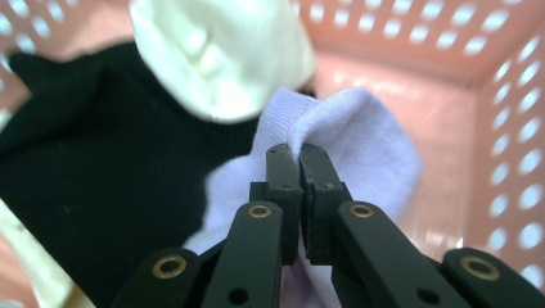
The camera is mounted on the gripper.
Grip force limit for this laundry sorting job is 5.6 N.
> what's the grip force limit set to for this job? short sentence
The grip force limit is 5.6 N.
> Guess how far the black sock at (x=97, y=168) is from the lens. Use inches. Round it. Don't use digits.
five inches
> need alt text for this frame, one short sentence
A black gripper grasps lavender cloth inside a pink plastic basket.
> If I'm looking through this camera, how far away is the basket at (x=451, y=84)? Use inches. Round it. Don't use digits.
six inches
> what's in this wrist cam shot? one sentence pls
A dark two-fingered gripper is pinching a lavender piece of fabric in a pink perforated basket, with black and cream fabric items beside it.
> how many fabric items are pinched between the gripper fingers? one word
One
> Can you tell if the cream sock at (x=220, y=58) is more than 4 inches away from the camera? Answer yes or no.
yes
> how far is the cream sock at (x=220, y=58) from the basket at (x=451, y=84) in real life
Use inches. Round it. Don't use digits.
five inches
